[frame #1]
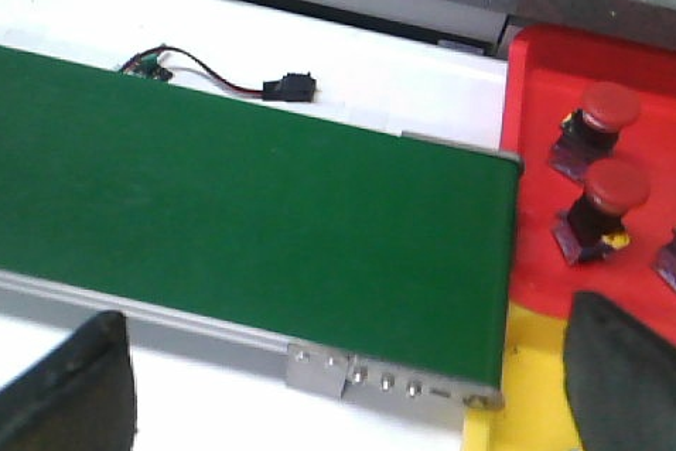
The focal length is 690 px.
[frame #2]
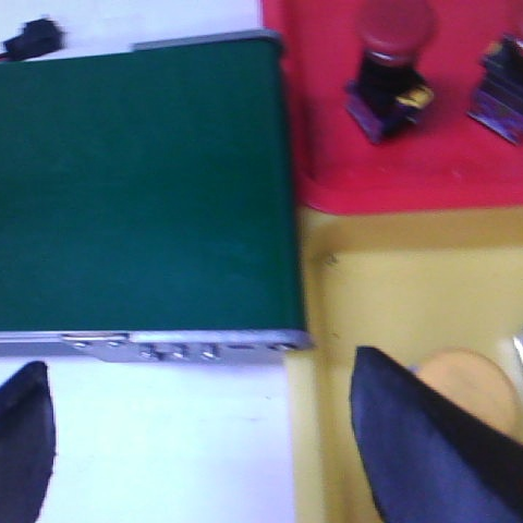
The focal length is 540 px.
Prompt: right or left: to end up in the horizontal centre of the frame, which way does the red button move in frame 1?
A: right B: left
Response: B

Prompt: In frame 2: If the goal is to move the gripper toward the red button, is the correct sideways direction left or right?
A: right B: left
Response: A

